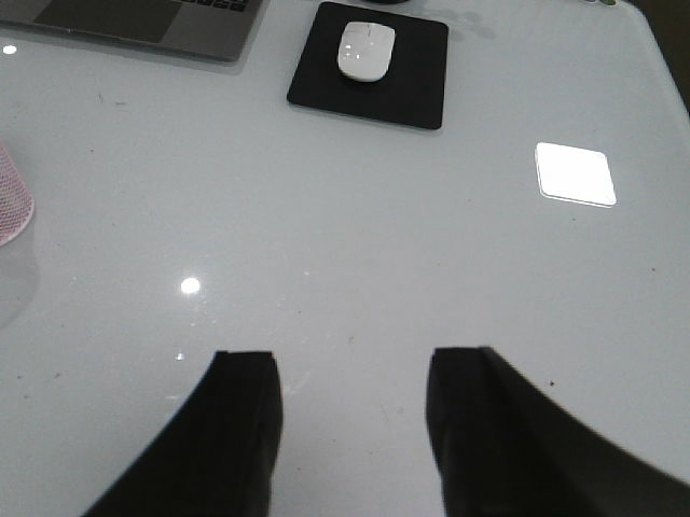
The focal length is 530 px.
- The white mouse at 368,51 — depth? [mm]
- 582 millimetres
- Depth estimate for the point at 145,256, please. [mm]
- 422 millimetres
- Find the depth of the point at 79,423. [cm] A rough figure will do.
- 34 centimetres
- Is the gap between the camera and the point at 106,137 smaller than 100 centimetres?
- yes
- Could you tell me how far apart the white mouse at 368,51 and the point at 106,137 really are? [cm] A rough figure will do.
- 28 centimetres
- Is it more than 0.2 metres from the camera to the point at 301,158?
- yes
